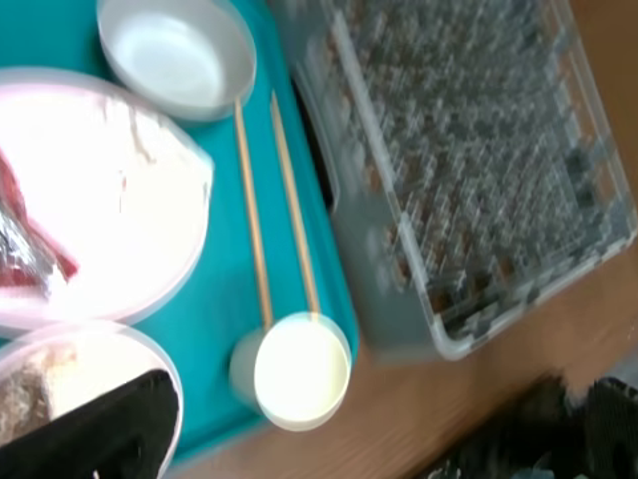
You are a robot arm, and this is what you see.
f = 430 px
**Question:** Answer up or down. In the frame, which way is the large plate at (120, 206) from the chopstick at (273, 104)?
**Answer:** Down.

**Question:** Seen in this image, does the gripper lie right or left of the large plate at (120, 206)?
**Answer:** Right.

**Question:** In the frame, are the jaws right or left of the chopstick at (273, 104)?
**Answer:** Right.

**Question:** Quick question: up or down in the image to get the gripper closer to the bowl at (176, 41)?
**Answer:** Up.

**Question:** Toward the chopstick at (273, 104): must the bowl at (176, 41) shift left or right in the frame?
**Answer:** Right.

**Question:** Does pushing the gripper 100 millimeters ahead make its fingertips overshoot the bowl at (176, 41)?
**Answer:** No.

